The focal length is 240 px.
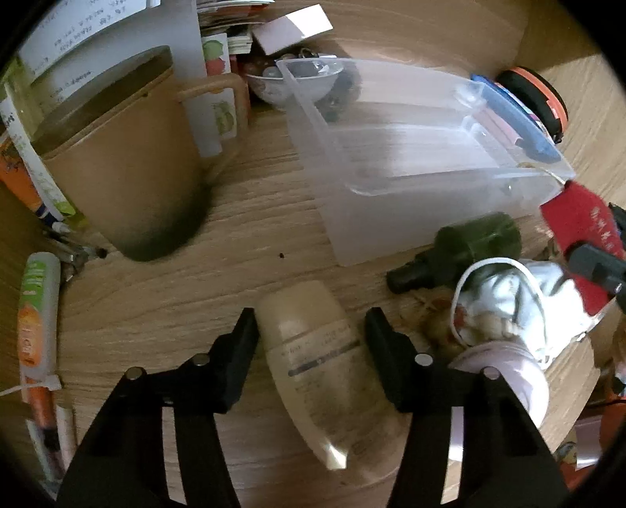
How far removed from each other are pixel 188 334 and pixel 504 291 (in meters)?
0.183

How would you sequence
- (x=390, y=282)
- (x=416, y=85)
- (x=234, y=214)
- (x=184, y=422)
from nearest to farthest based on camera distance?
(x=184, y=422) < (x=390, y=282) < (x=234, y=214) < (x=416, y=85)

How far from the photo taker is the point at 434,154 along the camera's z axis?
20.8cm

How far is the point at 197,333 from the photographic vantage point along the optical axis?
0.119m

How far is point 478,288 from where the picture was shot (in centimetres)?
11.7

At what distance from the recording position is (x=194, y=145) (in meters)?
0.120

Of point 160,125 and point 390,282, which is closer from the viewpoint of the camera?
point 160,125

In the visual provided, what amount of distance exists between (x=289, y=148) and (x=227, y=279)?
0.127 metres

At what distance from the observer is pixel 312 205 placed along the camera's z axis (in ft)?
0.543

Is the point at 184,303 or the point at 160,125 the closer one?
the point at 160,125

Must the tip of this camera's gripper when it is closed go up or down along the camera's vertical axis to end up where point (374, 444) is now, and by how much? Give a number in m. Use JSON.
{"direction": "down", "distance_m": 0.040}

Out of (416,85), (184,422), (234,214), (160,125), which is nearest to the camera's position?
(184,422)

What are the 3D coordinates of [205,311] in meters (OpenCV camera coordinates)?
(-0.061, 0.034, 0.125)

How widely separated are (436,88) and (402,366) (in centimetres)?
27.2

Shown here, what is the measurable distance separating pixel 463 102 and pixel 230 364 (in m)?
0.344

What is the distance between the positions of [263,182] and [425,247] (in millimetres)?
128

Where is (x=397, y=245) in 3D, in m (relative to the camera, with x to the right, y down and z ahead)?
(0.051, -0.005, 0.138)

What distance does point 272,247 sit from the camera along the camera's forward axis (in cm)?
14.8

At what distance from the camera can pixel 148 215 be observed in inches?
4.16

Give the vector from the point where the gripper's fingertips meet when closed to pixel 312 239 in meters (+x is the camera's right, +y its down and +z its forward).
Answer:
(0.000, -0.044, 0.021)

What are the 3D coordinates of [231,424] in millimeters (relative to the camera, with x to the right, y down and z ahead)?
(-42, 89, 96)

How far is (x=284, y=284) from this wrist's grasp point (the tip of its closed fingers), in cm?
2.4

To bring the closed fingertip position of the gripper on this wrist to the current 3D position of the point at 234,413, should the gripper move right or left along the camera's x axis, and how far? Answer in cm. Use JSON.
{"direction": "left", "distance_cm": 4.0}

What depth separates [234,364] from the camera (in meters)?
0.078

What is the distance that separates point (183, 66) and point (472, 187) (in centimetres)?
19.9

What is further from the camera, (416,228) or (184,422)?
(416,228)

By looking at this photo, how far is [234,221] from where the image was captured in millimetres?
156
